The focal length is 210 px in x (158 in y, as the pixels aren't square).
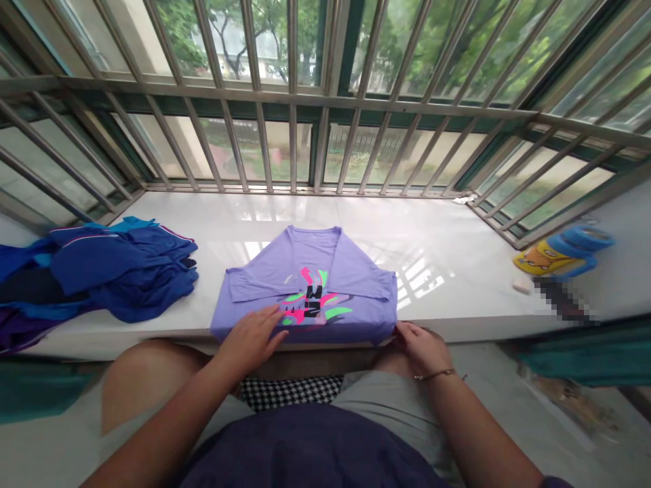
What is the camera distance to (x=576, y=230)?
1.902 feet

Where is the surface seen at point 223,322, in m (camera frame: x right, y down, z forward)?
(-0.233, 0.235, 0.483)

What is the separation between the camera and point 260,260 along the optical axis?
2.053 ft

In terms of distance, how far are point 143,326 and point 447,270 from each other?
1311mm

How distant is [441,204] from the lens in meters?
0.964

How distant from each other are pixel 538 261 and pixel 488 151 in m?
0.615

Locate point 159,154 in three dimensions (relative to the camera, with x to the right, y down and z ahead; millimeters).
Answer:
(-1653, -1187, 2004)

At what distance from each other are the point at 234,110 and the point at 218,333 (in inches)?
35.33

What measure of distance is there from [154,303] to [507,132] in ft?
4.339

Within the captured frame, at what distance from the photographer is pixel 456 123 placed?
0.708 metres

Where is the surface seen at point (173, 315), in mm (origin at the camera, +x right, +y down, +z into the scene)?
(-352, 218, 488)

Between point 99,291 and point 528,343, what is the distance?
153.4cm

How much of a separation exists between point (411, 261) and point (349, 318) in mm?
1124

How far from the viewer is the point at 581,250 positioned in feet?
1.919

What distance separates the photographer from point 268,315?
0.471 m

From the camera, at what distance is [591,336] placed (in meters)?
0.815

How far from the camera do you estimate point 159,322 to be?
48.0 cm

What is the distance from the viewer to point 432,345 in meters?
0.470
